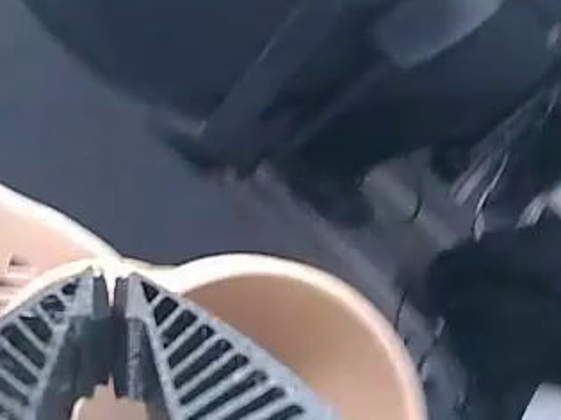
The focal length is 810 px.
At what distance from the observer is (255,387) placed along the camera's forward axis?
10.6 centimetres

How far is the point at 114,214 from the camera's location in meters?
0.422

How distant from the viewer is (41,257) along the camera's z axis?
0.267 metres

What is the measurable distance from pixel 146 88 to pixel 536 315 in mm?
570

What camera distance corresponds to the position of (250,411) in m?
0.101

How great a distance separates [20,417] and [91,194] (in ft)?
1.098

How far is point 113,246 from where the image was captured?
412mm

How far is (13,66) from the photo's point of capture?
0.438m

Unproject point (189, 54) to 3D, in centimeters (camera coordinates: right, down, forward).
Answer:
(-7.8, -13.5, 69.2)

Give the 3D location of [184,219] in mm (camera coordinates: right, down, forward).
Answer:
(-52, 6, 443)

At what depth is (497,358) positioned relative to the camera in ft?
3.493

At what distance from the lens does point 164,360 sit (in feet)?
0.359

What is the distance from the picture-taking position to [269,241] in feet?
1.525

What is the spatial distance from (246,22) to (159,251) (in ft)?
0.968

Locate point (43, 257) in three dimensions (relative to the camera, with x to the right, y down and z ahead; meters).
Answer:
(-0.079, 0.016, 0.266)

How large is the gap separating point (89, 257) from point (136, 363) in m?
0.145
